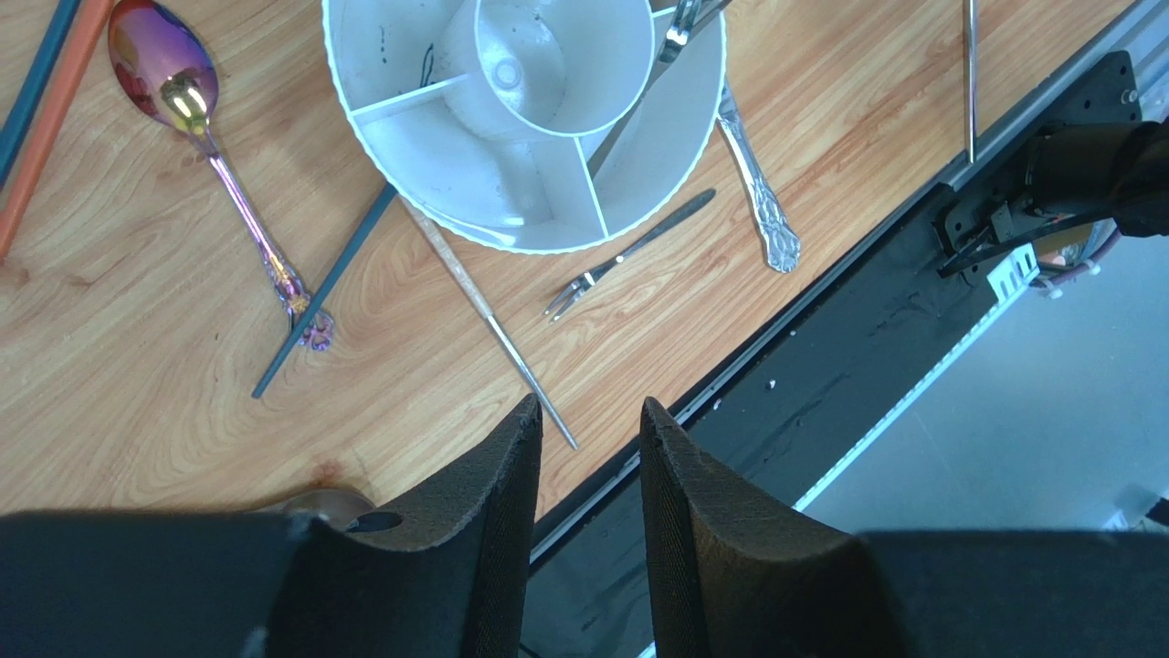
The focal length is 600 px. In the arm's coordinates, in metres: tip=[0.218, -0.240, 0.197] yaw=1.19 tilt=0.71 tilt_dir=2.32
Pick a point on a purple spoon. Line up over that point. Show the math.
Purple spoon: at (164, 76)
Spot straight below the gripper: (472, 288)
Offset right in the image ≈ -0.126 m
Offset up in the image ≈ 0.097 m
Image right, in the arm's axes = (cos(yaw), sin(yaw)) = (cos(1.19), sin(1.19)) = (0.372, 0.928)
Image up, in the arm's axes = (-sin(yaw), cos(yaw)) = (-0.928, 0.372)
Move = offset right × image right + offset up × image up = -0.126 × (0.372, 0.928) + 0.097 × (-0.928, 0.372) = (-0.137, -0.081) m
New position = tip + move = (0.218, -0.240) + (-0.137, -0.081) = (0.081, -0.321) m
Length of the move = √((-0.137)² + (-0.081)²) = 0.159 m
Lined up already (within 0.02 m)? 0.159 ≥ 0.02, so no
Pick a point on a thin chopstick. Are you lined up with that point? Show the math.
Thin chopstick: at (488, 323)
Spot straight below the gripper: (472, 288)
Offset right in the image ≈ 0.008 m
Offset up in the image ≈ -0.020 m
Image right, in the arm's axes = (cos(yaw), sin(yaw)) = (cos(1.19), sin(1.19)) = (0.372, 0.928)
Image up, in the arm's axes = (-sin(yaw), cos(yaw)) = (-0.928, 0.372)
Move = offset right × image right + offset up × image up = 0.008 × (0.372, 0.928) + (-0.020) × (-0.928, 0.372) = (0.022, 0.000) m
New position = tip + move = (0.218, -0.240) + (0.022, 0.000) = (0.240, -0.240) m
Length of the move = √(0.022² + 0.000²) = 0.022 m
Lined up (within 0.02 m)? 0.022 ≥ 0.02, so no
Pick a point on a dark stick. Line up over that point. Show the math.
Dark stick: at (321, 294)
Spot straight below the gripper: (472, 288)
Offset right in the image ≈ -0.075 m
Offset up in the image ≈ 0.001 m
Image right, in the arm's axes = (cos(yaw), sin(yaw)) = (cos(1.19), sin(1.19)) = (0.372, 0.928)
Image up, in the arm's axes = (-sin(yaw), cos(yaw)) = (-0.928, 0.372)
Move = offset right × image right + offset up × image up = -0.075 × (0.372, 0.928) + 0.001 × (-0.928, 0.372) = (-0.029, -0.069) m
New position = tip + move = (0.218, -0.240) + (-0.029, -0.069) = (0.189, -0.309) m
Length of the move = √((-0.029)² + (-0.069)²) = 0.075 m
Lined up already (within 0.02 m)? 0.075 ≥ 0.02, so no
